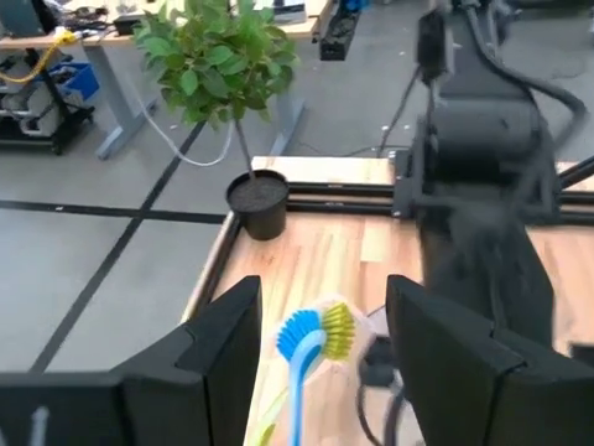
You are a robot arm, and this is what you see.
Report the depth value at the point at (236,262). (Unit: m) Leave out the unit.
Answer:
0.8
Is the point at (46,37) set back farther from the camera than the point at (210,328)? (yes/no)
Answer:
yes
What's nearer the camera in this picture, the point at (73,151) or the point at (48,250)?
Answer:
point at (48,250)
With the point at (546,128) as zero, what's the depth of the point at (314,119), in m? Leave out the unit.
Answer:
2.5
